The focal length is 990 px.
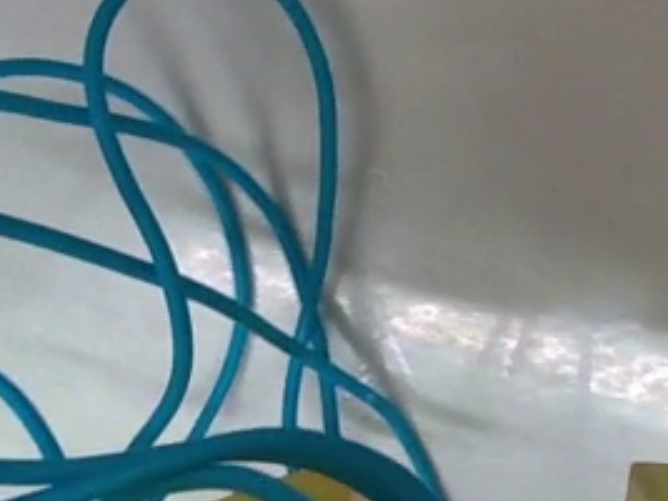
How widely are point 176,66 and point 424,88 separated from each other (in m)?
0.029

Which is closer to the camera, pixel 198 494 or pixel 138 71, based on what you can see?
pixel 138 71

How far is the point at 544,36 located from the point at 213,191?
4.3cm

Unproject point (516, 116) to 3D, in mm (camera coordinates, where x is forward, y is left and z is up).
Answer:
(103, -20, 14)

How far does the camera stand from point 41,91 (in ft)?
0.399

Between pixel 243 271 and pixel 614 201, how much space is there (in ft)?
0.148

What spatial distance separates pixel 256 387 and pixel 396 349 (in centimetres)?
2.0

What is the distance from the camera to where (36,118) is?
0.123 metres

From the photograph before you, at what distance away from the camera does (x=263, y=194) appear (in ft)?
0.381

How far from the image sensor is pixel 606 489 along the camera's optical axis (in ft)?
0.388

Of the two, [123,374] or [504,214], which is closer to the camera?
[504,214]

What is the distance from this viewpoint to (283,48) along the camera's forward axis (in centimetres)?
10.9

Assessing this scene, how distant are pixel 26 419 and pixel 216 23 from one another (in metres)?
0.062

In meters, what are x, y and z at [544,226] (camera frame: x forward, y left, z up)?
(0.107, -0.023, 0.003)

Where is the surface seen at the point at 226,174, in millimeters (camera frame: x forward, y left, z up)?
(116, 12, 9)

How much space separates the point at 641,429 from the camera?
11.4 cm

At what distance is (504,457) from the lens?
0.398ft

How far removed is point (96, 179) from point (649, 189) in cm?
6.6

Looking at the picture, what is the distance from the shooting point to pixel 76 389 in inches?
5.45

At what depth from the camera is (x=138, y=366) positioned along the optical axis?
0.438ft

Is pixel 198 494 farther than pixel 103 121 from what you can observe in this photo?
Yes
